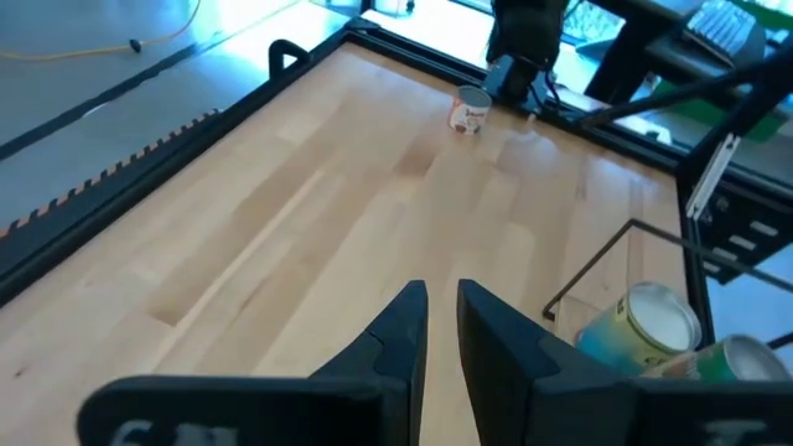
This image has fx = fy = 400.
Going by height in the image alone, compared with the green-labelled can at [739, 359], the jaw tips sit higher.
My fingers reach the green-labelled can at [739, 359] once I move 301 millimetres right, 184 millimetres down and 206 millimetres forward.
